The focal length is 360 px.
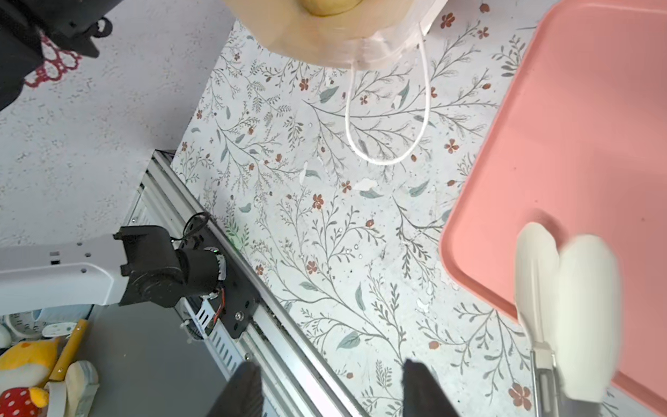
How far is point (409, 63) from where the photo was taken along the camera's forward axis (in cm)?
40.9

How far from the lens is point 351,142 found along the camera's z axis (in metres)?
0.44

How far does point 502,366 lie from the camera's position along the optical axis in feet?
1.06

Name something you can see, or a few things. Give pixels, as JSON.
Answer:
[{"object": "white cord handle", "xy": [383, 162]}]

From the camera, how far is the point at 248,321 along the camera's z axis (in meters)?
0.50

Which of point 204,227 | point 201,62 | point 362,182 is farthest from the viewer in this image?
point 201,62

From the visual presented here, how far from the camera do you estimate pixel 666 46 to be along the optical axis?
273 millimetres

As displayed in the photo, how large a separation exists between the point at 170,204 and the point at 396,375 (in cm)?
48.9

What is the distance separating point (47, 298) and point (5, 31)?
0.28m

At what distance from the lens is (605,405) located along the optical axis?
0.921 feet

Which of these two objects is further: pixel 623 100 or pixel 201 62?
pixel 201 62

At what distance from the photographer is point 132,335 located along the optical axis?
681mm

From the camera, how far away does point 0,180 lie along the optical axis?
0.58 m

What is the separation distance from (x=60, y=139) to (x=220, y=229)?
0.32 m

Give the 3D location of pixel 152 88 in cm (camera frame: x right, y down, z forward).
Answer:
(-34.1, -21.3, 66.1)

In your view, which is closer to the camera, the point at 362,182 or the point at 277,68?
the point at 362,182

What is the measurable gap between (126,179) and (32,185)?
14.8 cm

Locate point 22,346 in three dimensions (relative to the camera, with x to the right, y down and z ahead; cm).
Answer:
(-62.0, 25.4, 73.9)
